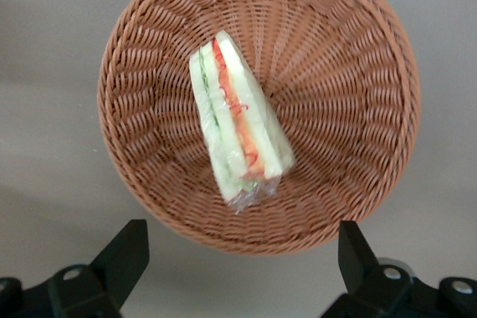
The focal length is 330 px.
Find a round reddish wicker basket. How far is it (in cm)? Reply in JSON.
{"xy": [368, 42], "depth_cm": 29.6}
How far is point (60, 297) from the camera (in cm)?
9.4
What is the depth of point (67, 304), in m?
0.090
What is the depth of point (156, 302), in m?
0.419
